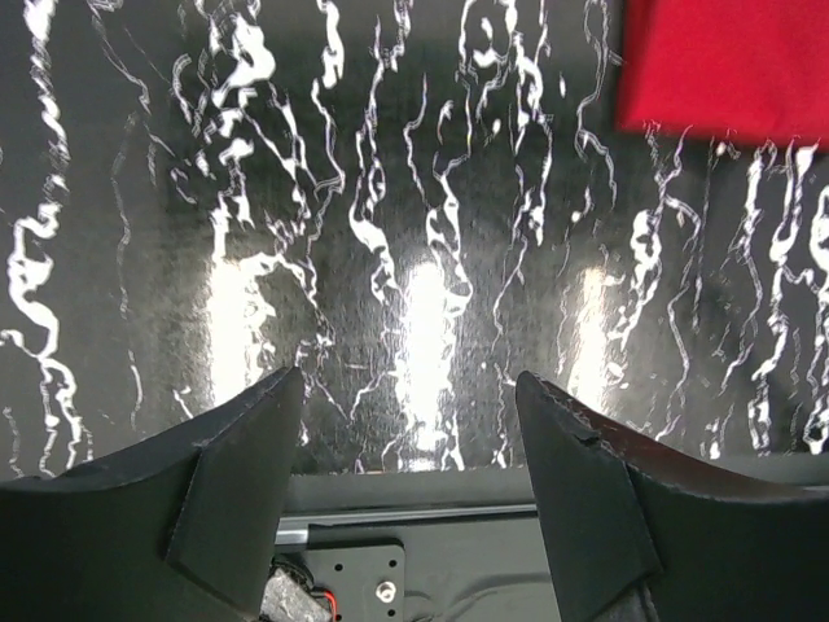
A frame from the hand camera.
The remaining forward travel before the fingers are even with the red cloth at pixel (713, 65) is 300mm.
